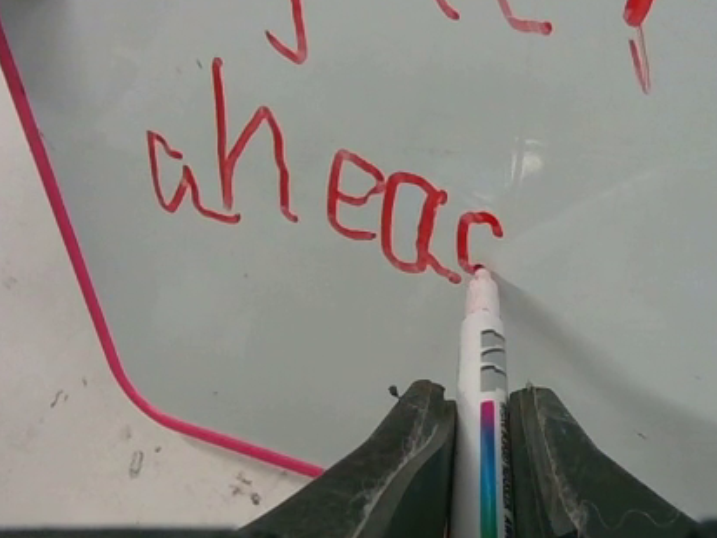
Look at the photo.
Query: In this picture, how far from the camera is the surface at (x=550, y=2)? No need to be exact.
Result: 15cm
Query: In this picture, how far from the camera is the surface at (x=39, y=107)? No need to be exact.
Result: 27cm
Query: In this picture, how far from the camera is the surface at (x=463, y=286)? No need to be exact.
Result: 20cm
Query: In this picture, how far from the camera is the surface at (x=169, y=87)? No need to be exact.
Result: 23cm
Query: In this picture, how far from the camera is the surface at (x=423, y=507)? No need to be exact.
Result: 9cm
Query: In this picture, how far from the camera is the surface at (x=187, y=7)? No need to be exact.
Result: 21cm
